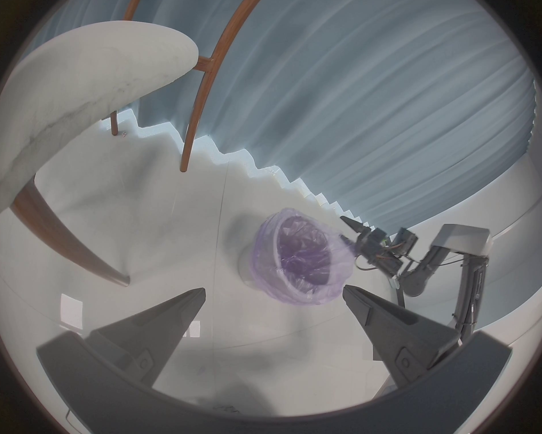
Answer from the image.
The surface at (404, 218) sits 126.2 cm from the camera.
Of the surface at (356, 280) and the surface at (140, 152), the more remote from the camera is the surface at (356, 280).
From the surface at (356, 280) to the surface at (377, 140) it is 93.5 cm.
